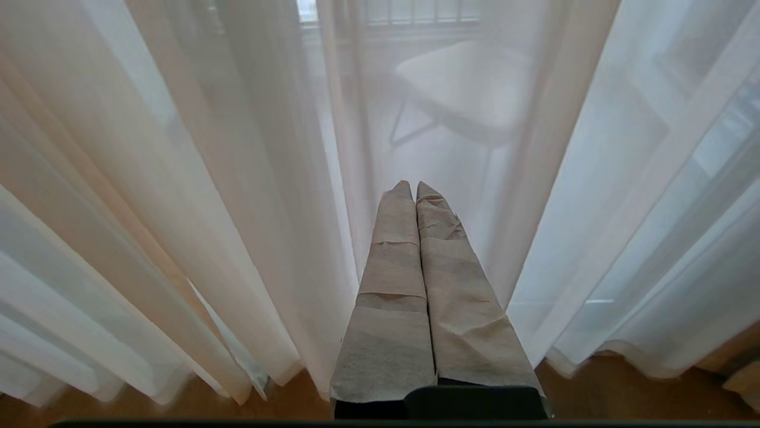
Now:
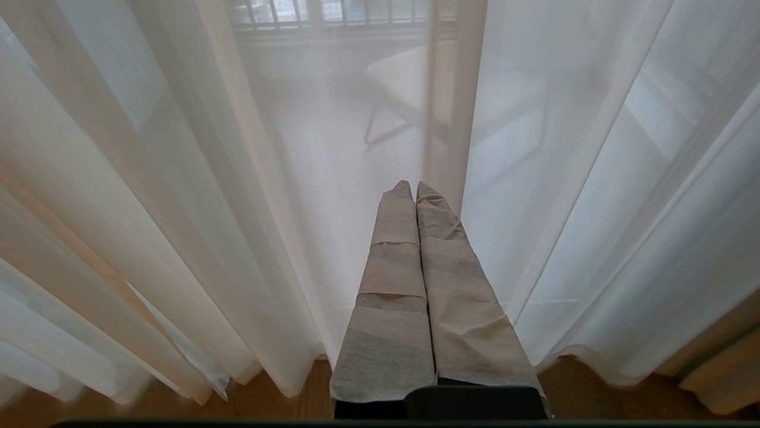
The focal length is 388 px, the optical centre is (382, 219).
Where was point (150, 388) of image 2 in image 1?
[188, 387]
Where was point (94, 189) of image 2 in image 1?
[169, 188]
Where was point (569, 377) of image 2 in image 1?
[606, 371]
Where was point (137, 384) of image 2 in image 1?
[177, 383]
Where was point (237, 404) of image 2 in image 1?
[276, 404]
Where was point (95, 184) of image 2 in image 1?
[170, 183]
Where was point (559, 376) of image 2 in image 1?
[595, 370]
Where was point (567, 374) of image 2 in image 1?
[604, 368]
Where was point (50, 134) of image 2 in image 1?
[135, 133]
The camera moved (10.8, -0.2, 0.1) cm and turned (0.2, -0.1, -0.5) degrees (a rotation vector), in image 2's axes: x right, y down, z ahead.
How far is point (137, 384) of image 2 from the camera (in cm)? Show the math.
In image 1: (177, 383)
Lens distortion: small
Corrected for the turn = (177, 383) rotated by (-0.2, 0.1, 0.5) degrees = (176, 383)
Disparity in x = 176 - 137 = 39 px
Pixels from centre = 176 - 382 = -206 px
Depth = (focal length × move right - pixels from centre × move ahead) / disparity = (388 × 10.8 - (-206) × 0.1) / 39 = (4190.4 - (-20.6)) / 39 = 4211 / 39 = 108.0 cm
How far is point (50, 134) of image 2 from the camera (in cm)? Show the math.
In image 1: (135, 133)
Lens distortion: small
Corrected for the turn = (135, 133) rotated by (-0.2, 0.1, 0.5) degrees = (137, 132)
Disparity in x = 137 - 50 = 87 px
Pixels from centre = 137 - 382 = -245 px
Depth = (focal length × move right - pixels from centre × move ahead) / disparity = (388 × 10.8 - (-245) × 0.1) / 87 = (4190.4 - (-24.5)) / 87 = 4214.9 / 87 = 48.4 cm
